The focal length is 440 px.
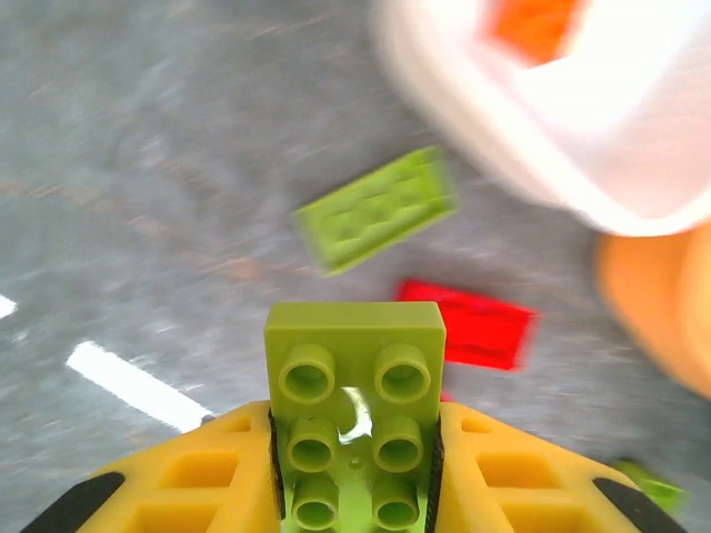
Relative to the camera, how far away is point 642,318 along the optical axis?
0.637ft

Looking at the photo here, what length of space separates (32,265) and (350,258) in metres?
0.13

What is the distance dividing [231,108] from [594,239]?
0.20 metres

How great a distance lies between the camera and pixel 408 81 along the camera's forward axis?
0.18 metres

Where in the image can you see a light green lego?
(356, 379)

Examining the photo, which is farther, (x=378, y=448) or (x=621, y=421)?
(x=621, y=421)

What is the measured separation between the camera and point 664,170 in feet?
0.62

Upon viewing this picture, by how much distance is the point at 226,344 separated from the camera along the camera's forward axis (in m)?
0.20

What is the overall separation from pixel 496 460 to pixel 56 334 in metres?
0.18

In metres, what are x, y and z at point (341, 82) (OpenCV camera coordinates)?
(-0.004, -0.080, 0.188)

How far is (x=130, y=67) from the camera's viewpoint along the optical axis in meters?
0.17

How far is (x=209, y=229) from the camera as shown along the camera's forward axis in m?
0.18

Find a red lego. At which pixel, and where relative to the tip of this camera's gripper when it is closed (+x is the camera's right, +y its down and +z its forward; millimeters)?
(472, 324), offset (56, -8, 109)

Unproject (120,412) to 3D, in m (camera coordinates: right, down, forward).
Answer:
(-0.100, 0.063, 0.188)

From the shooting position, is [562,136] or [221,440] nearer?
[221,440]

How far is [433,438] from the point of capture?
7.9 centimetres

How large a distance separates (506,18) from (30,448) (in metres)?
0.27

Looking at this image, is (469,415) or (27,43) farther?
(27,43)

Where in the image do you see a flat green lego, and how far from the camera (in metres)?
(377,210), 0.191 metres

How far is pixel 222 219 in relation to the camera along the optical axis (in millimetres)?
185
